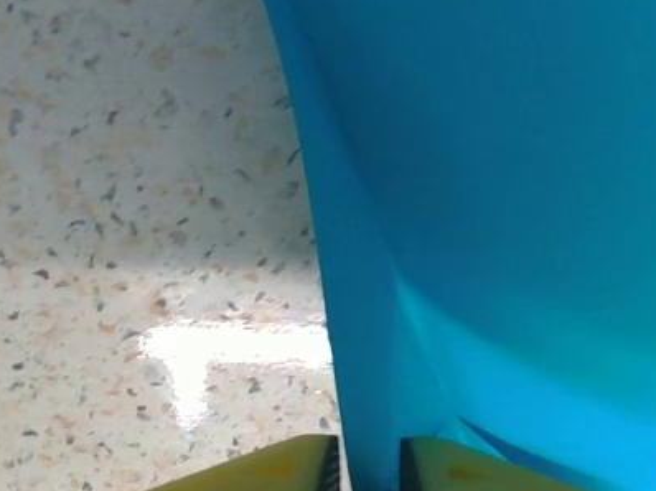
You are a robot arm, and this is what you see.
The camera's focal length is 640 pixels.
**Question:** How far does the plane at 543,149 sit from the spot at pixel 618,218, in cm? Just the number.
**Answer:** 2.1

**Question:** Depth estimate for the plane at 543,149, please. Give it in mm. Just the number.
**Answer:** 116

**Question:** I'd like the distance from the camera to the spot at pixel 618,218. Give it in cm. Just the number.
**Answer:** 12.0

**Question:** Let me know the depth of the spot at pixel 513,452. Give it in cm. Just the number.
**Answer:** 13.6

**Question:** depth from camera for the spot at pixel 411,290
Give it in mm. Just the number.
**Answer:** 124

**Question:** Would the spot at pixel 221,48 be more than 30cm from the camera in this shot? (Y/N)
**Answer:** N.

